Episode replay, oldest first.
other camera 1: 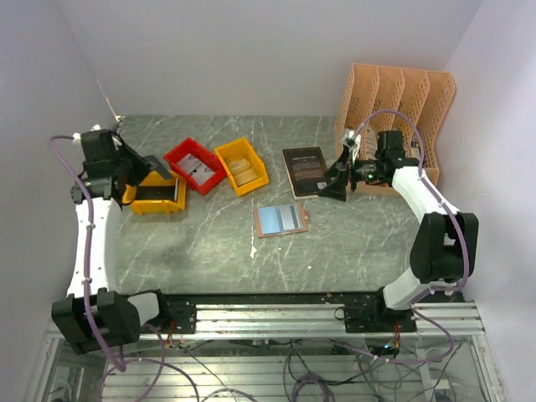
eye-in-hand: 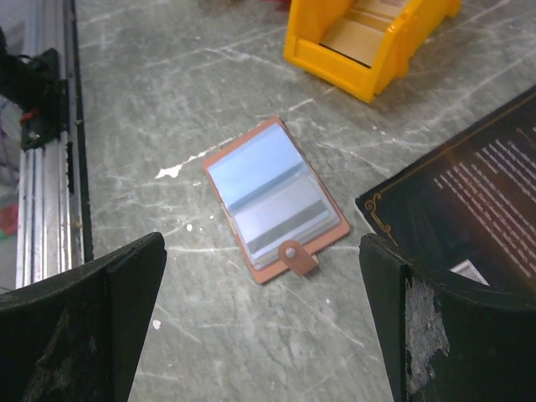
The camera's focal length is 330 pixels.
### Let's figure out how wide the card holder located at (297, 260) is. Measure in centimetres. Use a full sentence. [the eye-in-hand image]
The real width of the card holder located at (297, 260) is roughly 10.0 centimetres.

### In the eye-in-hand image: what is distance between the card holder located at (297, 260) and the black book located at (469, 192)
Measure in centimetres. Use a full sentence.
Measured in 3D, the distance from the card holder located at (297, 260) to the black book located at (469, 192) is 15.5 centimetres.

